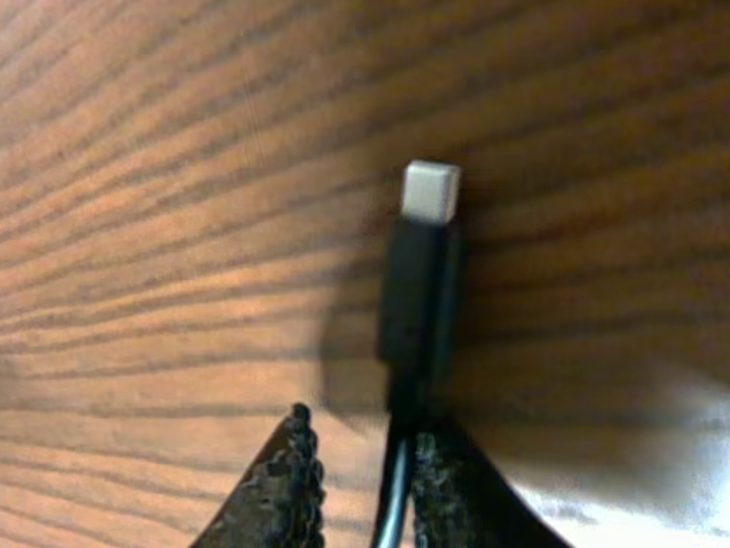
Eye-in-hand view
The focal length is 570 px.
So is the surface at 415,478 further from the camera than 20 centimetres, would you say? no
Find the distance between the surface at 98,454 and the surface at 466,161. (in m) 0.134 metres
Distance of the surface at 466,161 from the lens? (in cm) 7.7 centimetres
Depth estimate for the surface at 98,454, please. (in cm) 15.6 centimetres
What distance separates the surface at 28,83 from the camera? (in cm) 11.1 centimetres
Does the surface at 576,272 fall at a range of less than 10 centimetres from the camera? yes
